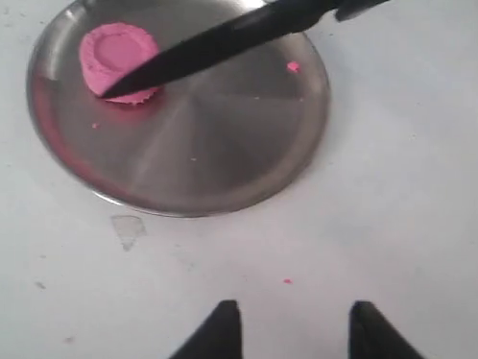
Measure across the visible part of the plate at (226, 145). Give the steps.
Physical span ≈ 25.4 cm
Edge pixels: (28, 108), (328, 108)
Span in the image = 328 − 28 = 300 px
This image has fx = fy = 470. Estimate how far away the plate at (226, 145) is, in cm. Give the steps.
Depth = focal length × physical span ÷ span in the image = 470 × 25.4 ÷ 300 = 39.8 cm
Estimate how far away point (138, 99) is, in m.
0.414
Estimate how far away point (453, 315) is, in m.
0.386
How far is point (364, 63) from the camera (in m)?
0.486
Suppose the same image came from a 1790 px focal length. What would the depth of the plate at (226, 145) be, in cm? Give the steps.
Depth = focal length × physical span ÷ span in the image = 1790 × 25.4 ÷ 300 = 151.6 cm
